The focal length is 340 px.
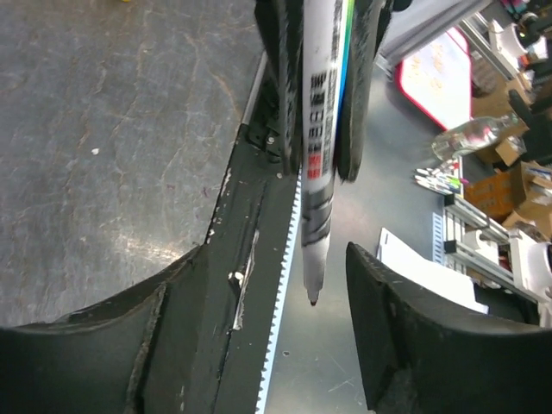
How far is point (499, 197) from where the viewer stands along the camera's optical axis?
7.364 feet

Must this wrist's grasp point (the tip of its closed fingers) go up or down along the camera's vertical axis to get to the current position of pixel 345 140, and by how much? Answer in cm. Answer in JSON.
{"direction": "up", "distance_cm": 3.8}

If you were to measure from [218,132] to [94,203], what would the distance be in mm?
189

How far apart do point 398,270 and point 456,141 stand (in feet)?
1.137

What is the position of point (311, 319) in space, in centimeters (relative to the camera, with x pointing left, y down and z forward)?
(-4.3, 15.8, 47.9)

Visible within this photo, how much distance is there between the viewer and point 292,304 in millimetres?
467

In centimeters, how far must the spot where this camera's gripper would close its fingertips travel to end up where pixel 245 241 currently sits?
30.5

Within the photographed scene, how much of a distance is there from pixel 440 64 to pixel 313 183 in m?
0.961

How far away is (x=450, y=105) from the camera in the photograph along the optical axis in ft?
2.815

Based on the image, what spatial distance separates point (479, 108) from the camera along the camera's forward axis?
225.3cm

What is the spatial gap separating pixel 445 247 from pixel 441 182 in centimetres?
14.9

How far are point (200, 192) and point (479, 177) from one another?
9.707 feet

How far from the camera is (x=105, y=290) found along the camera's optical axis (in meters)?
0.344

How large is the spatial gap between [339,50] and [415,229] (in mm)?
656

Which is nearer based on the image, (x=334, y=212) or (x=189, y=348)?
(x=189, y=348)

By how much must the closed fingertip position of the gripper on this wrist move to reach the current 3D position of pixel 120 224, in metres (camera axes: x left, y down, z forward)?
(0.173, -0.001, 0.218)

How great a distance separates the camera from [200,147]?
1.472 ft

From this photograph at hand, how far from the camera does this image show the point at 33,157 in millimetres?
336

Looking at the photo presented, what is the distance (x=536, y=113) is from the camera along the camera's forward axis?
280.4 centimetres

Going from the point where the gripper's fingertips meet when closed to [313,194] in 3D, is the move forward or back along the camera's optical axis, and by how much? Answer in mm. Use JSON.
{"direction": "back", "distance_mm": 48}

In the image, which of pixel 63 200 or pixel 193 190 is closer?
pixel 63 200

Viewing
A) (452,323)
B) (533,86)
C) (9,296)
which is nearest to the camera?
(452,323)

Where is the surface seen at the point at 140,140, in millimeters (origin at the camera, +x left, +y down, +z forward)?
(169, -81, 404)

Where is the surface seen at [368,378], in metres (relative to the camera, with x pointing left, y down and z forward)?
(-0.029, 0.056, 0.111)

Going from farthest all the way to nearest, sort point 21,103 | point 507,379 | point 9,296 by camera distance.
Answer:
point 21,103 > point 9,296 > point 507,379

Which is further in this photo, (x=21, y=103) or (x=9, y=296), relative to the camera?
(x=21, y=103)

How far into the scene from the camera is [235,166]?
0.472 m
